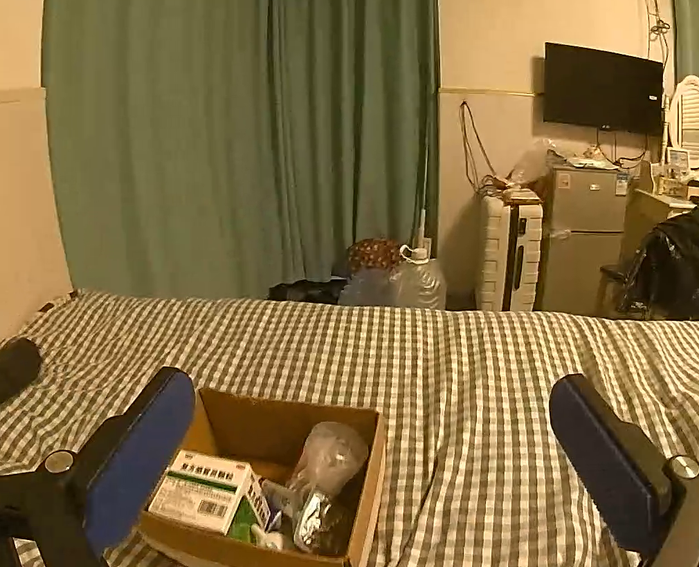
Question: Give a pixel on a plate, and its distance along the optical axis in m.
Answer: No plate in view, so I can't say.

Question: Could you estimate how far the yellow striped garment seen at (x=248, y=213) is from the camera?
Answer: This image doesn't seem to have a yellow striped garment in it.

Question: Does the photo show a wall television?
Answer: yes

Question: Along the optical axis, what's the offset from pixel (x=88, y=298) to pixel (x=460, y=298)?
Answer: By about 1.56 metres.

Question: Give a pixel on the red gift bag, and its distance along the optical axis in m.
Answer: I can't answer that: there isn't a red gift bag in the photo.

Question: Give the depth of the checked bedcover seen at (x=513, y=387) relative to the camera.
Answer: It's about 0.56 metres away.

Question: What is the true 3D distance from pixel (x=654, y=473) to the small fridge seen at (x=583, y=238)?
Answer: ~2.06 metres

